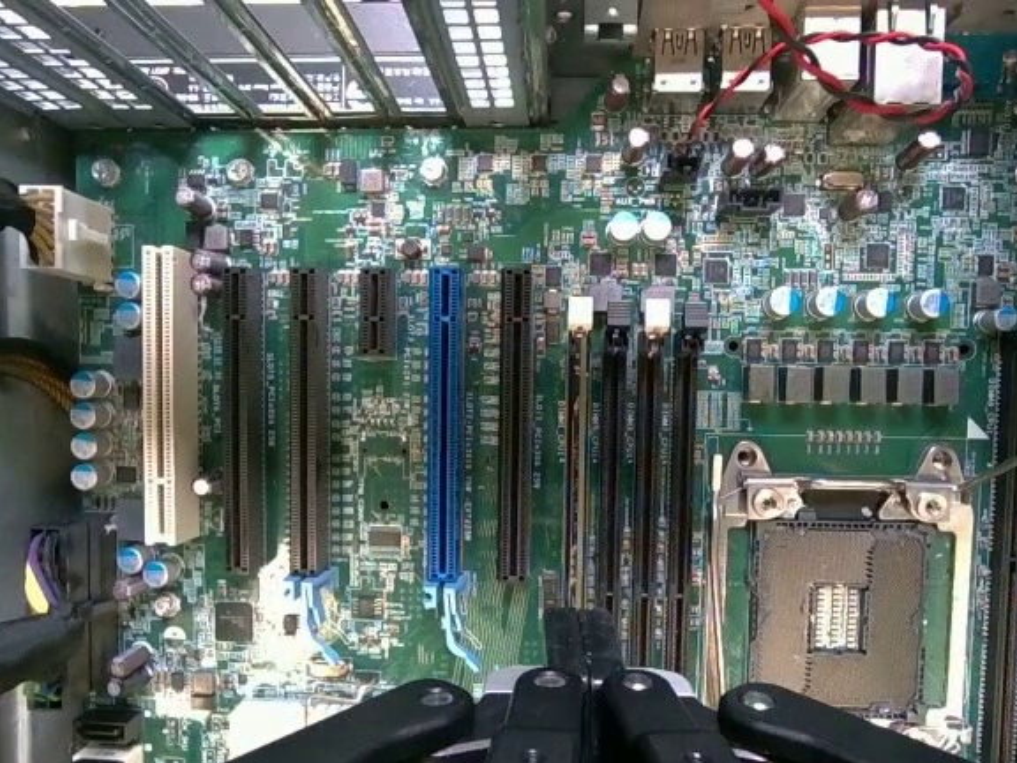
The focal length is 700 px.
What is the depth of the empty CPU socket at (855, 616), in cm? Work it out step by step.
Real span ≈ 4.8 cm
Endpoints: (757, 611), (922, 620)
Apparent span = √((922 − 757)² + (620 − 611)²) = 165 px
Depth = focal length × real span / apparent span = 700 × 4.8 / 165 = 20.4 cm
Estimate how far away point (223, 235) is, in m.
0.20
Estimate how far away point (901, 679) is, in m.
0.20
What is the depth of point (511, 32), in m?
0.15
